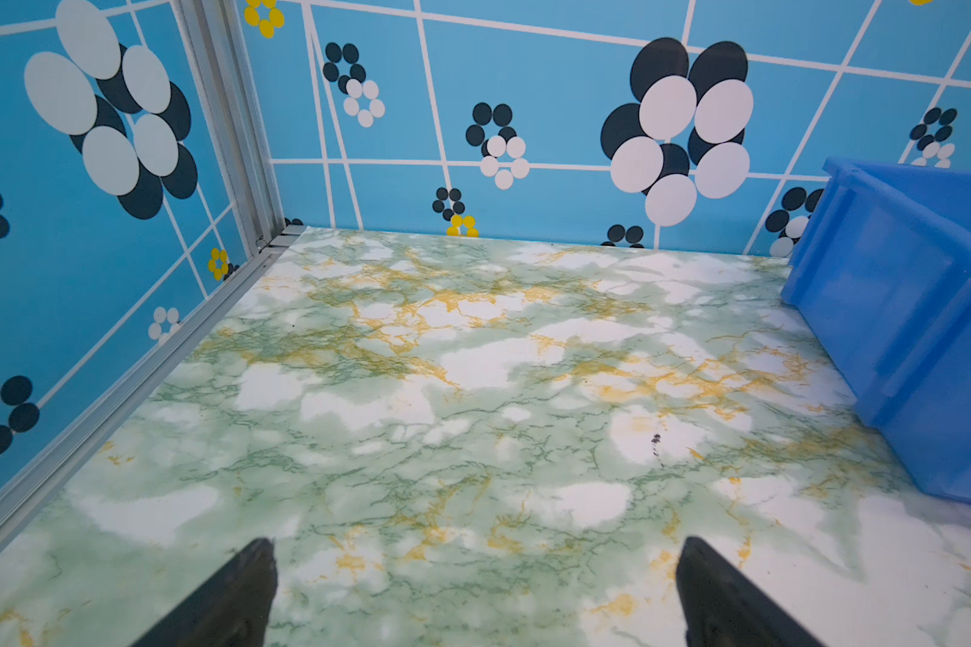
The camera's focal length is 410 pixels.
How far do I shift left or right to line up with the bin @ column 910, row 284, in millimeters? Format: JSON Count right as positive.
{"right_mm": 266}
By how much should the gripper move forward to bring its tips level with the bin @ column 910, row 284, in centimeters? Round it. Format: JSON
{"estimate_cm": 16}
